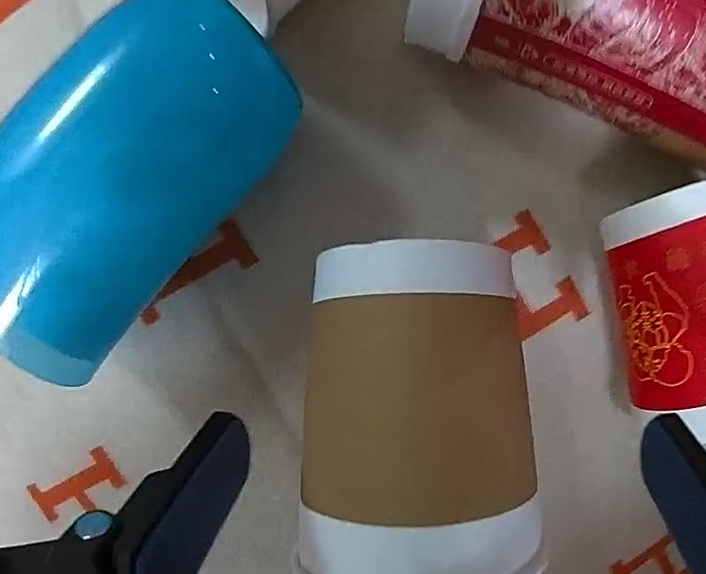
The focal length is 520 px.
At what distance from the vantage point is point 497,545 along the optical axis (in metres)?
0.106

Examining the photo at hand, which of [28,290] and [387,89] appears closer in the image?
[28,290]

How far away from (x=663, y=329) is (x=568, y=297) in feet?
0.152

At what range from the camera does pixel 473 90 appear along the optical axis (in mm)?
172

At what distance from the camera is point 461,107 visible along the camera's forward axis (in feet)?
0.564

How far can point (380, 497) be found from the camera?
108mm

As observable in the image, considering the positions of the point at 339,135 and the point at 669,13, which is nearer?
the point at 669,13

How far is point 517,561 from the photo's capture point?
10.7 centimetres

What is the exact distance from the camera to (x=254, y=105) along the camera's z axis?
127 millimetres

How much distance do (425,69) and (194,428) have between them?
0.490 feet

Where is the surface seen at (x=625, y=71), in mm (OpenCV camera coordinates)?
(73, -60, 119)

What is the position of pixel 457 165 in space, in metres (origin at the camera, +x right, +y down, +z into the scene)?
(0.035, -0.042, 0.172)

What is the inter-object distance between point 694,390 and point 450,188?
10.3cm

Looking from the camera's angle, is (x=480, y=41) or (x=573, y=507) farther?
(x=573, y=507)

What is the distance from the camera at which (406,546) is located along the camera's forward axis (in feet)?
0.342

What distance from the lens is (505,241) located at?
17.4cm

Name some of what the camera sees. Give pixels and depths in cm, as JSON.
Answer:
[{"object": "inverted brown cup", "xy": [417, 424], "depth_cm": 11.2}]

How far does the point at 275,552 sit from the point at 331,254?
116 millimetres
